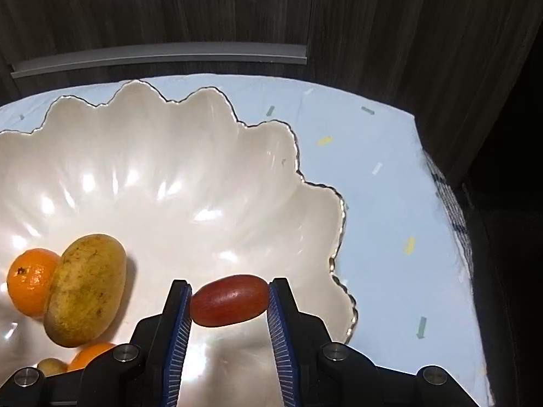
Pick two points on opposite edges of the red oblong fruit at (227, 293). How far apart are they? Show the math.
Physical size: about 1.7 cm
Edges: (224, 277), (233, 323)
Size in the image = sqrt((233 - 224)^2 + (323 - 277)^2) = 47 px
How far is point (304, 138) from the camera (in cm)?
29.5
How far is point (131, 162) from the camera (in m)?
0.26
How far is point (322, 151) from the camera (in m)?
0.28
